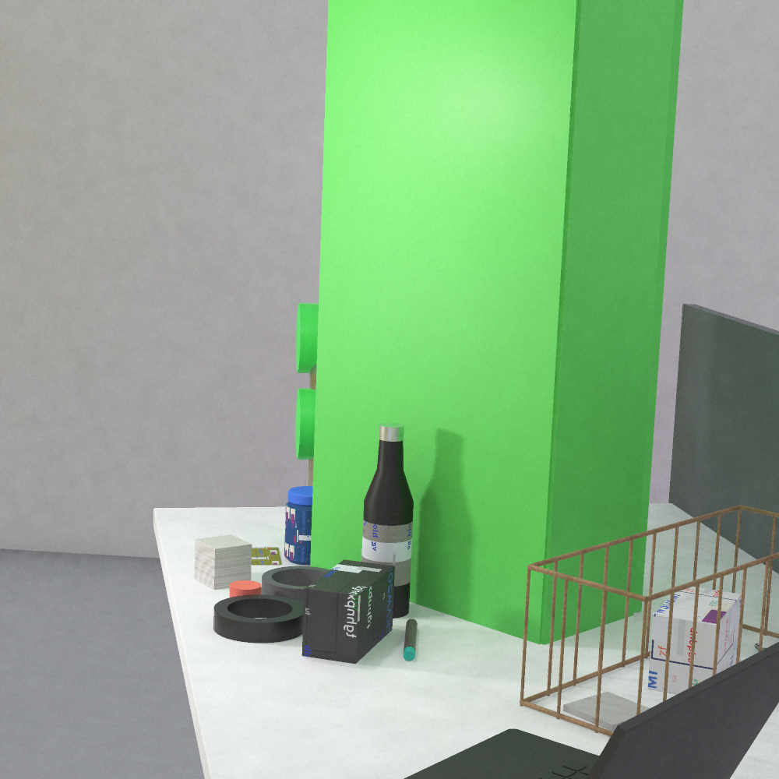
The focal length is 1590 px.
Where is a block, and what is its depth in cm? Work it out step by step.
Pixel: (222, 561)
Opposite edges: (195, 562), (251, 562)
Size in pixels = 251 - 195 = 56 px
Actual size ≈ 7.2 cm
Depth = focal length · actual size / size in pixels = 1590 · 7.2 / 56 = 204.4 cm
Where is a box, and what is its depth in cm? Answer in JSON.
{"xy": [685, 638], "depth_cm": 168.1}
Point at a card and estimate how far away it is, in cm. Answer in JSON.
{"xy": [266, 555], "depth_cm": 215.7}
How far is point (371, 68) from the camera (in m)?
1.94
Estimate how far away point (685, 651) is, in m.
1.68
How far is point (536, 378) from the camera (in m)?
1.80
